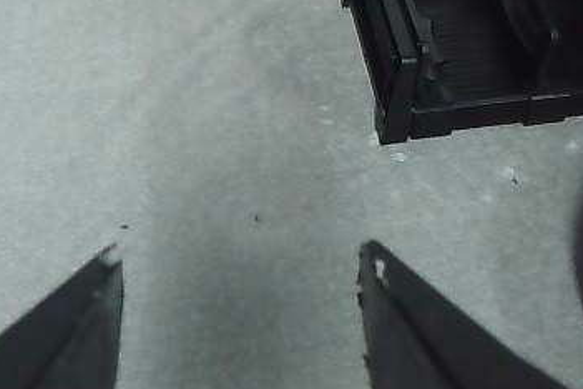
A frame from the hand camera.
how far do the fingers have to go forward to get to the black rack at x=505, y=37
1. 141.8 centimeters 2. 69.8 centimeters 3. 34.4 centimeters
3
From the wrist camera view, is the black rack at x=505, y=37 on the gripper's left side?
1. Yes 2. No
2
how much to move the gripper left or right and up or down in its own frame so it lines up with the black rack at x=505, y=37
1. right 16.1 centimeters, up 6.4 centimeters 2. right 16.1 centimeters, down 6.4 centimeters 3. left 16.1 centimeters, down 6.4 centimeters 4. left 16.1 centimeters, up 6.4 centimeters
2
